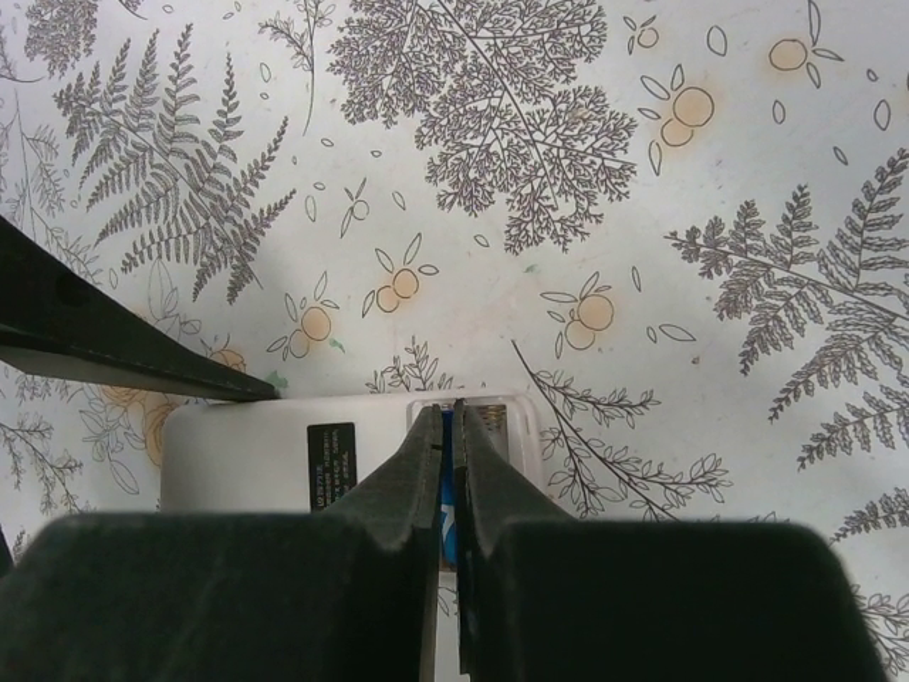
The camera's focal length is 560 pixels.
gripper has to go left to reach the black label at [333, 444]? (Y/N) Y
